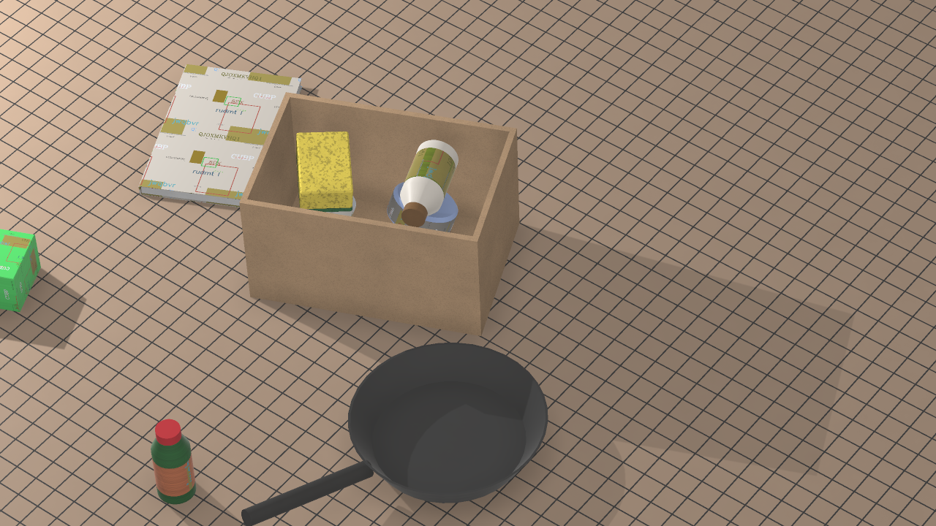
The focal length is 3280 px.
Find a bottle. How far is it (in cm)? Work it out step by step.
Location: (427, 181)
Edge pixels: (406, 176), (446, 191)
Span in the image = √((446 − 406)² + (191 − 176)²) = 43 px
Real span ≈ 5.2 cm
Depth = focal length × real span / span in the image = 3280 × 5.2 / 43 = 396.7 cm
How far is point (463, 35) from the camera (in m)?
4.442
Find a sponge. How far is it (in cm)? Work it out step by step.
Location: (324, 171)
Edge pixels: (298, 173), (351, 170)
Span in the image = √((351 − 298)² + (173 − 170)²) = 53 px
Real span ≈ 6.6 cm
Depth = focal length × real span / span in the image = 3280 × 6.6 / 53 = 408.5 cm
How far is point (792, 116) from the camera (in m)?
4.315
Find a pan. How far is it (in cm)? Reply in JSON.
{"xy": [434, 427], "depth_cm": 396.0}
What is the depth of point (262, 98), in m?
4.346
